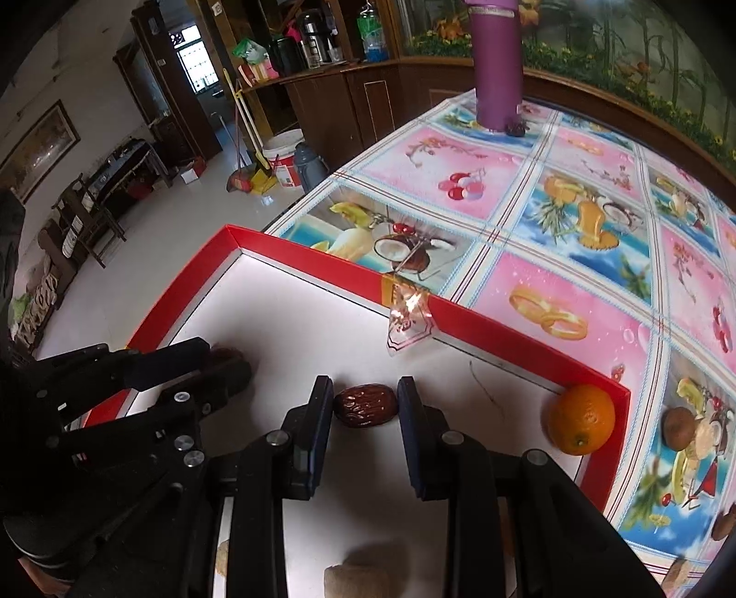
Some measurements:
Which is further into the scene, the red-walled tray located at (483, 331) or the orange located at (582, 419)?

The farther one is the red-walled tray.

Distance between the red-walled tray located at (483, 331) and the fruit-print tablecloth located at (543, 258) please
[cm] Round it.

Around 9 cm, point to point.

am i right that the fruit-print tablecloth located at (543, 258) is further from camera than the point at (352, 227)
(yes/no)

No.

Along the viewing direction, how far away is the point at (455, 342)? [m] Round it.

It's about 0.13 m away.

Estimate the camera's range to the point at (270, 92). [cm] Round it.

Maybe 135 cm.

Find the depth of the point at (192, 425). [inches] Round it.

The camera is 3 in from the point at (192, 425).

